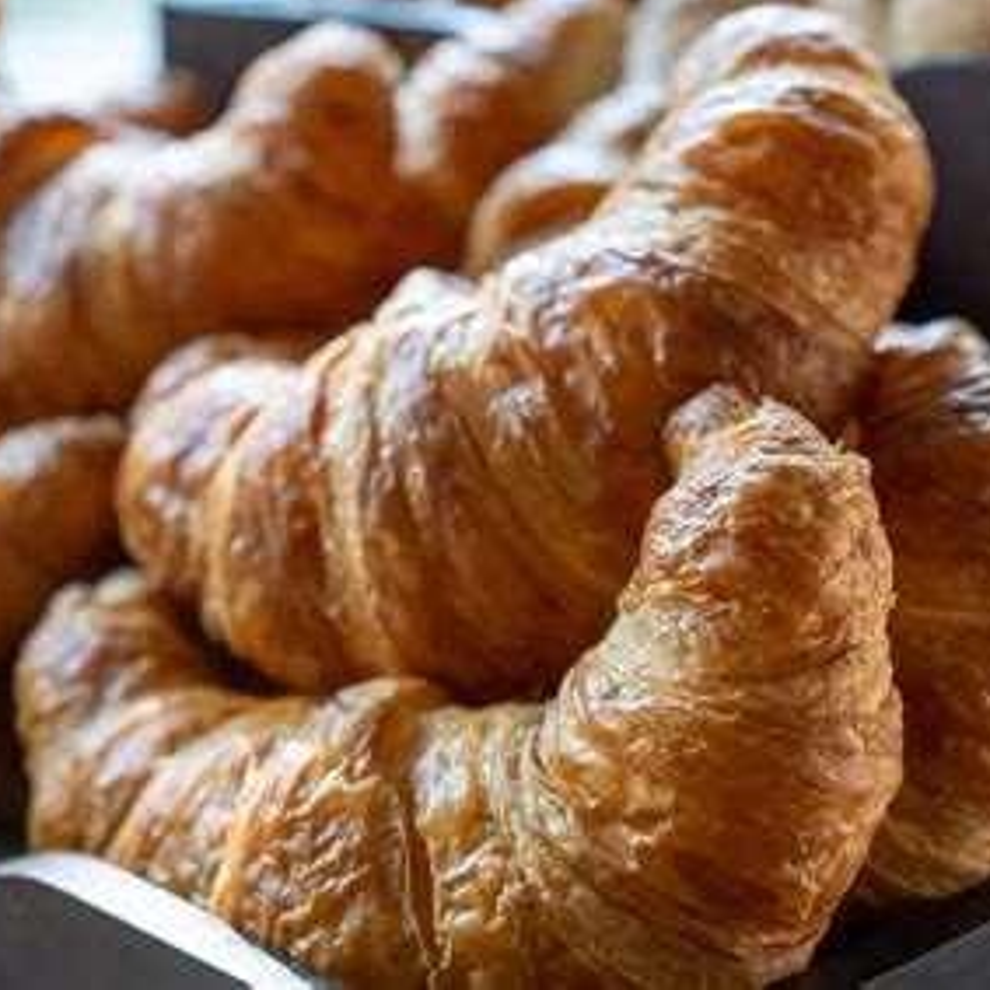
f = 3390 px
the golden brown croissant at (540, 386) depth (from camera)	499 millimetres
